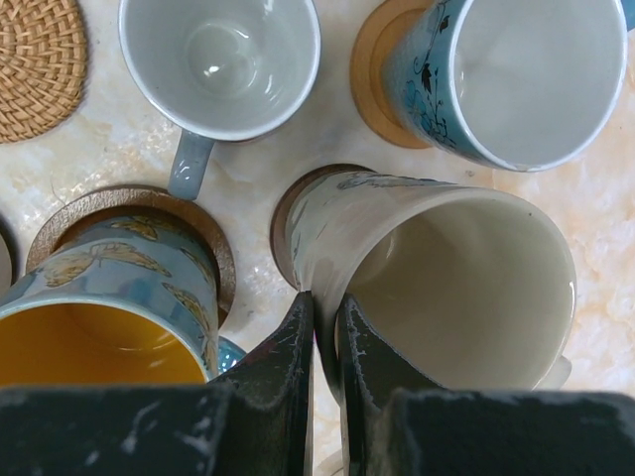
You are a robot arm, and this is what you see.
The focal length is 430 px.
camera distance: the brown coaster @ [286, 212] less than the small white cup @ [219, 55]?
no
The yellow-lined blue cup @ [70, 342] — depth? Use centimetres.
22.7 centimetres.
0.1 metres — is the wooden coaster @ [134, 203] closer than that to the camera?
no
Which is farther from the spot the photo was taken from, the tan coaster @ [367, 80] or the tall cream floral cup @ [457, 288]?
Farther: the tan coaster
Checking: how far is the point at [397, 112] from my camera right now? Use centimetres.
Depth: 23.2 centimetres.
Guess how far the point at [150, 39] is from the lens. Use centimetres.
About 16.1 centimetres.
